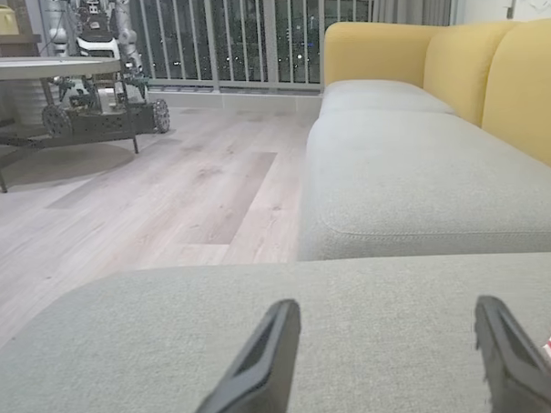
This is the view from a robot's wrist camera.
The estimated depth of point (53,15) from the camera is 9.2 ft.
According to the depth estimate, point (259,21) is 13.1 ft from the camera.
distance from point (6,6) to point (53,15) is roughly 1.4 ft
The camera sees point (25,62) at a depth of 7.1 ft.
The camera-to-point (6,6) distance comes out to 10.0 ft.
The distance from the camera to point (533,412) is 0.2 ft.
